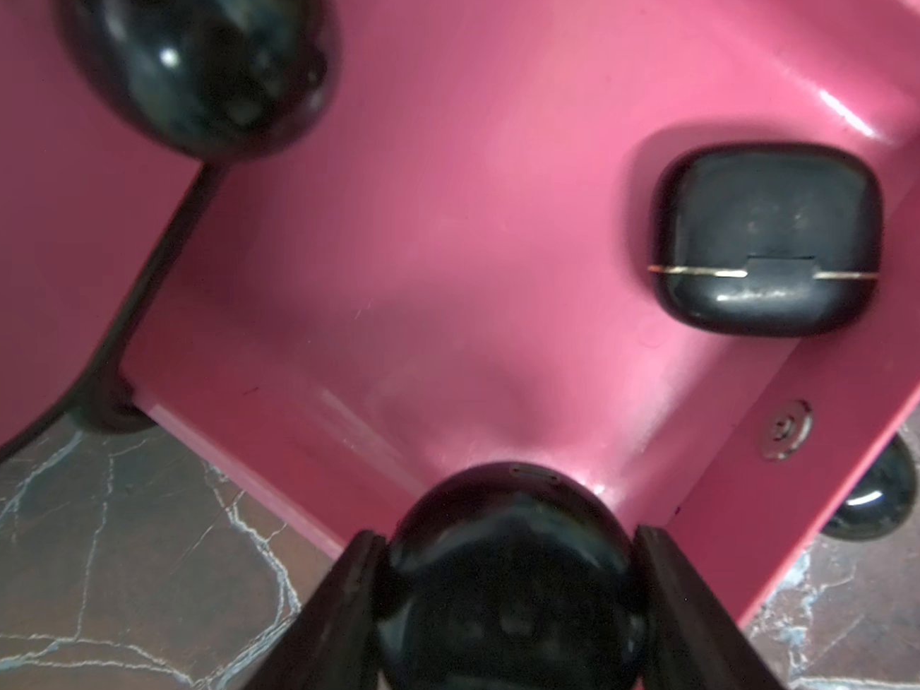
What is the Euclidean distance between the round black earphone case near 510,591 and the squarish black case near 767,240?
8.7 centimetres
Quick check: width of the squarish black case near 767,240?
4.9 centimetres
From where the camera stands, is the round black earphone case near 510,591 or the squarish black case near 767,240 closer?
The round black earphone case
